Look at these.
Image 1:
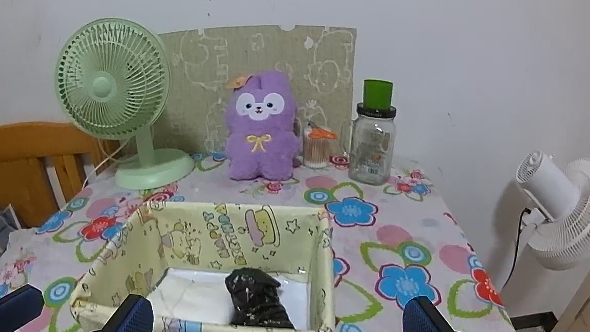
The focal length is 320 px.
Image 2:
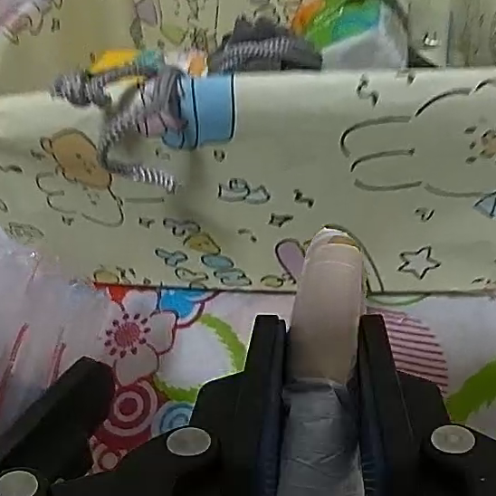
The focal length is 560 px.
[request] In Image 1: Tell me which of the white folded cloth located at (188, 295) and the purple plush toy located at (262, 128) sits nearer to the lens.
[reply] The white folded cloth, it seems.
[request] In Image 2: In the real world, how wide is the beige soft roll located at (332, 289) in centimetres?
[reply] Approximately 1.4 centimeters.
